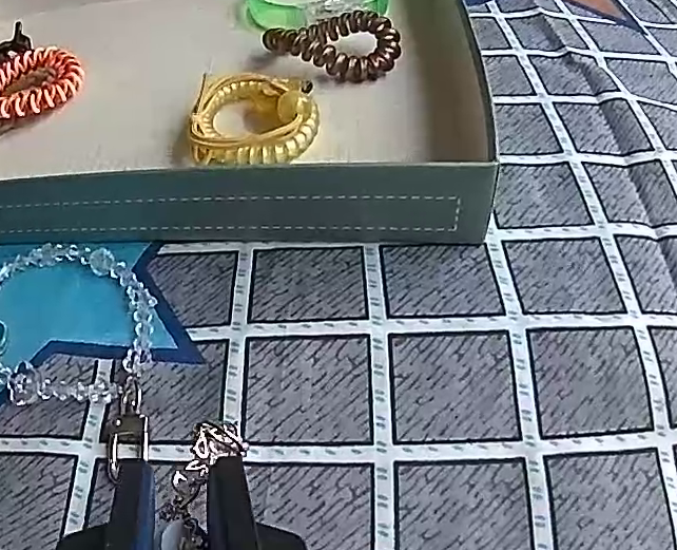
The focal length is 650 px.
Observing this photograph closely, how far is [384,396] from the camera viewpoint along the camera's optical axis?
0.185 meters

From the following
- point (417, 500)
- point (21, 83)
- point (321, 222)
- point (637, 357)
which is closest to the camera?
point (417, 500)

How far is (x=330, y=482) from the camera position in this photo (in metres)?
0.170

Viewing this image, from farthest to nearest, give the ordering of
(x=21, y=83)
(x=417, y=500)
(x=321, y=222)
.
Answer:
(x=21, y=83) > (x=321, y=222) > (x=417, y=500)

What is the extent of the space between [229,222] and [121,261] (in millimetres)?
40

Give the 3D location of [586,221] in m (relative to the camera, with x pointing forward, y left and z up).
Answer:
(0.225, -0.092, 0.020)

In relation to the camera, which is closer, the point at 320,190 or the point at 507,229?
the point at 320,190

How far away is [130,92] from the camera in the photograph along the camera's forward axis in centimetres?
28.5

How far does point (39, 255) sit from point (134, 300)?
46 millimetres

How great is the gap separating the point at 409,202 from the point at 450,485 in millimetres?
87

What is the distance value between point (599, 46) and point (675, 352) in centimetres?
17.8

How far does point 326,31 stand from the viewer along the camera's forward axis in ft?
0.956

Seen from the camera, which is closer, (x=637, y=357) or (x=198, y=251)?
(x=637, y=357)

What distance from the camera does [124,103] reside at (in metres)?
0.279

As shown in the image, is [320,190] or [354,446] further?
[320,190]

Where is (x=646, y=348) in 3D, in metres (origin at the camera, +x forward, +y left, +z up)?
(0.189, -0.100, -0.021)

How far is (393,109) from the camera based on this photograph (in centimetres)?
26.6

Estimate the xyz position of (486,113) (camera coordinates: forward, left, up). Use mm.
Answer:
(217, -53, 55)

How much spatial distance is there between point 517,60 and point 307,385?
196mm

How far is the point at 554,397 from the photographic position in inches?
7.21

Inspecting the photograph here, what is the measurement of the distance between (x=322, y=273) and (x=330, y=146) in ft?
0.207

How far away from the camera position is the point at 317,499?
16.6 cm

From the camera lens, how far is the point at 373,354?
19.3 cm
